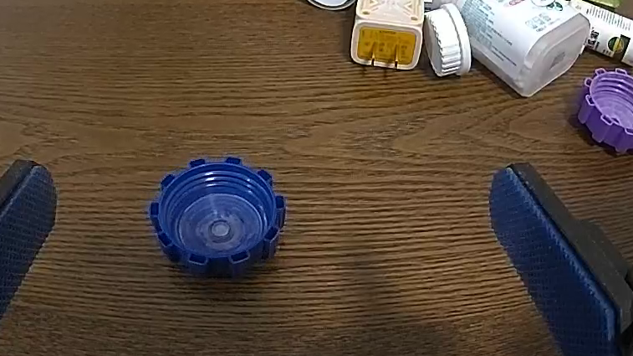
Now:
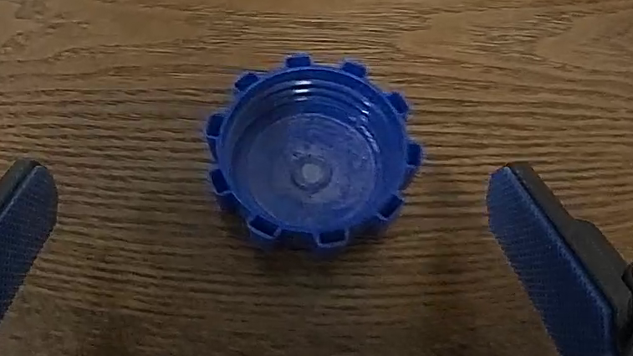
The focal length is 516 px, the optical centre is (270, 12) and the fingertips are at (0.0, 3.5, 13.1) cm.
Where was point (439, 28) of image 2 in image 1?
[318, 135]
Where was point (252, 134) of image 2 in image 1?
[183, 206]
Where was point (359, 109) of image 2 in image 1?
[250, 190]
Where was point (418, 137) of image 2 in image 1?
[294, 208]
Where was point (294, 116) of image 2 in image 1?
[209, 195]
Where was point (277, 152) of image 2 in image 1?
[198, 217]
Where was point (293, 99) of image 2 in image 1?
[207, 184]
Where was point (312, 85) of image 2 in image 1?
[218, 175]
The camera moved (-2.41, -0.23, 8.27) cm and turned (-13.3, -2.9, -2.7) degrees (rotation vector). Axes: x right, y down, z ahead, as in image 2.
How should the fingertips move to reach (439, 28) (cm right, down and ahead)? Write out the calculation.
Match in image 1: (318, 135)
Lens distortion: small
With the camera's turn undone = (318, 135) rotated by (13.3, 2.9, 2.7) degrees = (340, 16)
Disparity in x = 340 - 439 = -99 px
Pixels from centre = 340 - 270 = 70 px
Depth = (focal length * move right - pixels from centre * move ahead) / disparity = (516 * (-2.41) - 70 * 8.27) / (-99) = (-1243.56 - 578.9) / (-99) = -1822.46 / (-99) = 18.4 cm
Right of the camera ≈ 6.2 cm
Down from the camera ≈ 0.6 cm
From the fingertips = (right, down, depth) - fingertips = (6.2, 0.6, 18.4) - (0.0, 3.5, 13.1) = (6.2, -2.9, 5.3) cm
Would the fingertips close on that exact spot? no
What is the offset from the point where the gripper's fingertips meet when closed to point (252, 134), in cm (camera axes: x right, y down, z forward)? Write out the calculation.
Match in image 1: (183, 206)
Lens distortion: too large to triangulate
Depth ≈ 13.6 cm
Right of the camera = (x - centre x) * depth / focal length = (252 - 270) * 13.6 / 516 = -0.5 cm
Down from the camera = (y - centre y) * depth / focal length = (134 - 12) * 13.6 / 516 = 3.2 cm
From the fingertips = (right, down, depth) - fingertips = (-0.5, 3.2, 13.6) - (0.0, 3.5, 13.1) = (-0.5, -0.3, 0.5) cm
Would the fingertips close on that exact spot? maybe
